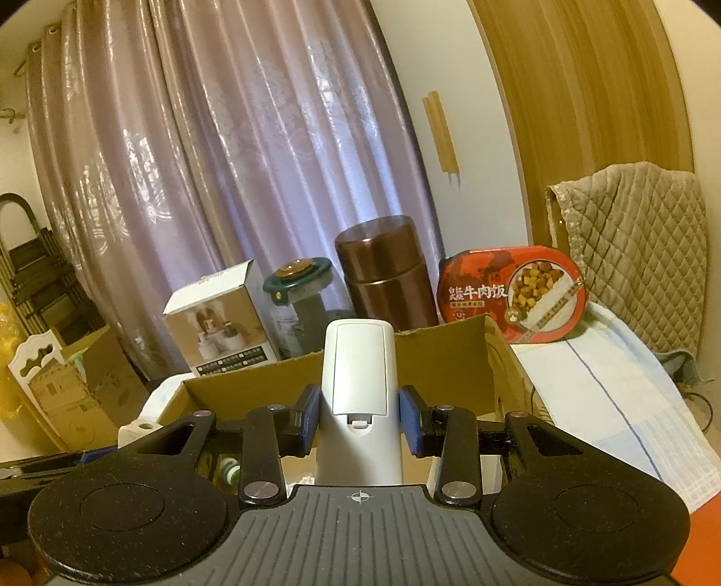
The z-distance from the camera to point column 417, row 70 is 75.5 cm.
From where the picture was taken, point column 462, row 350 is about 30.2 cm away.
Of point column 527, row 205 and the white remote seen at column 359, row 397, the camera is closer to the white remote seen at column 359, row 397.
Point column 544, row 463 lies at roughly 6.0 cm from the camera.
